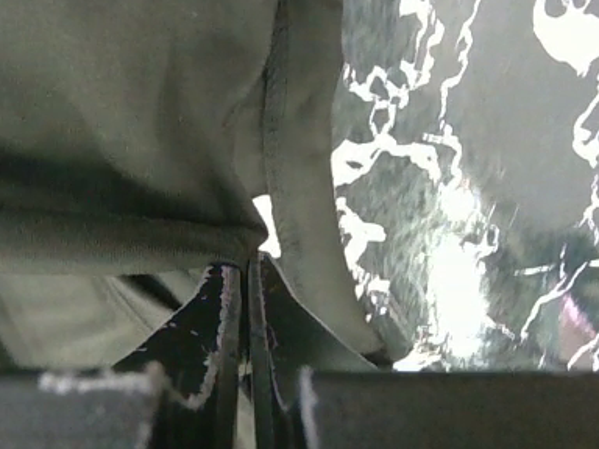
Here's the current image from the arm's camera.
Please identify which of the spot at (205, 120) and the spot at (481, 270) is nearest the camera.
spot at (205, 120)
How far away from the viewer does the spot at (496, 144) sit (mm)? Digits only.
202
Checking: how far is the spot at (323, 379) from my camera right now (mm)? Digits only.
35
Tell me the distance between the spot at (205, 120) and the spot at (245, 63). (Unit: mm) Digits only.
20
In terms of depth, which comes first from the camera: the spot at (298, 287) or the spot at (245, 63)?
spot at (245, 63)
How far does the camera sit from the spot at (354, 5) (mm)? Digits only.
163
